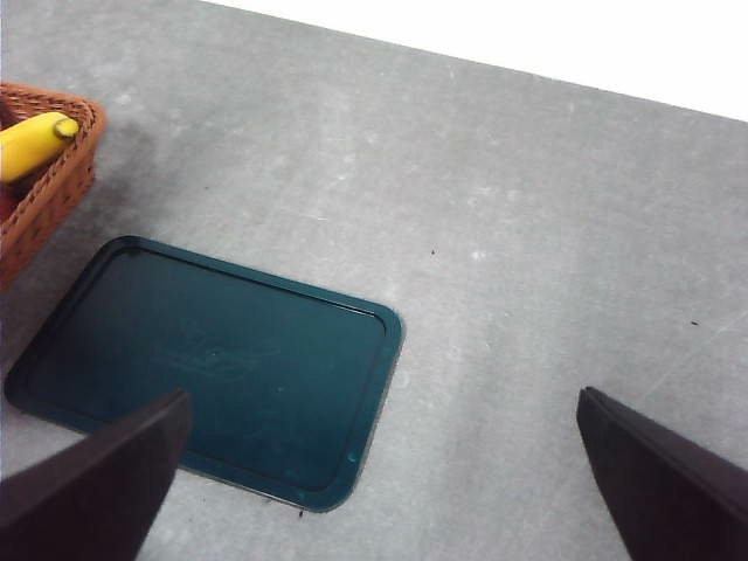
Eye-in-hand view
Tell me whether the jaws would still fall short of the dark tray near <209, 367> once pushed 9.9 cm along their axis. Reply YES or NO. YES
On which side, left or right, of the fingers is the dark tray near <209, 367>? left
